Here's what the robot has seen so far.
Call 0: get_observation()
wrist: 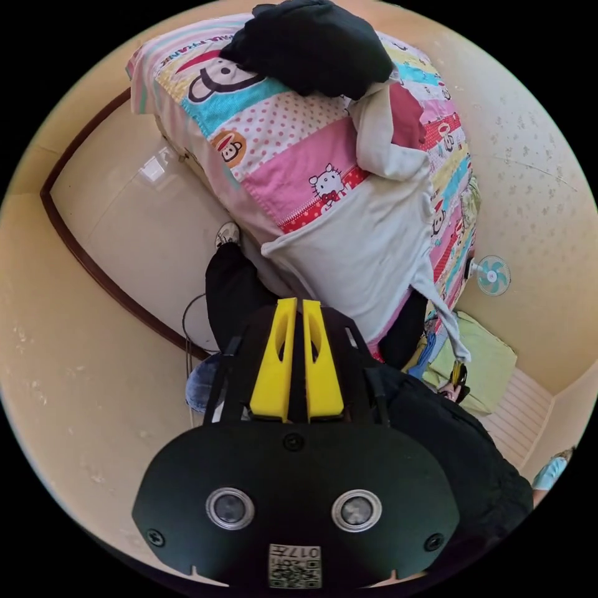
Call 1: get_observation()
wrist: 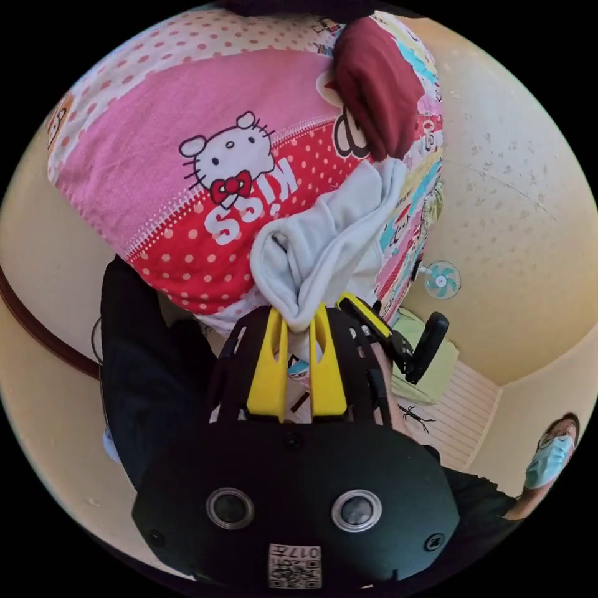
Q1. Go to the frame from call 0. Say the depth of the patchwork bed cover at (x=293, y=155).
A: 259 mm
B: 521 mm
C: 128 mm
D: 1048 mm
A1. A: 259 mm

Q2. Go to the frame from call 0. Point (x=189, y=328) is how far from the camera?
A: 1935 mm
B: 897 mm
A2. B: 897 mm

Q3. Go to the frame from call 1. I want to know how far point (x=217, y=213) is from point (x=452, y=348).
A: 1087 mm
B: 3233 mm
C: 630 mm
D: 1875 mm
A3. B: 3233 mm

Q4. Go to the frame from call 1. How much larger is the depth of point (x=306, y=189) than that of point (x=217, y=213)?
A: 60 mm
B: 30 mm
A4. A: 60 mm

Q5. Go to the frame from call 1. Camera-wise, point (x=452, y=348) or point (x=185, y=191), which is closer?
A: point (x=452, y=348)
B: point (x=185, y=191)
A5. B: point (x=185, y=191)

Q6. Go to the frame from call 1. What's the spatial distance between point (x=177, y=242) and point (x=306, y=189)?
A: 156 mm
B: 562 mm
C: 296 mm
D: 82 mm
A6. A: 156 mm

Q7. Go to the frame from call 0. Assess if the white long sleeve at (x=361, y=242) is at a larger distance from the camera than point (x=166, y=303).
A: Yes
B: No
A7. B: No

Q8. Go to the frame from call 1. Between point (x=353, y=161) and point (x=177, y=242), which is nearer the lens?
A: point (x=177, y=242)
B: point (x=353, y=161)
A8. A: point (x=177, y=242)

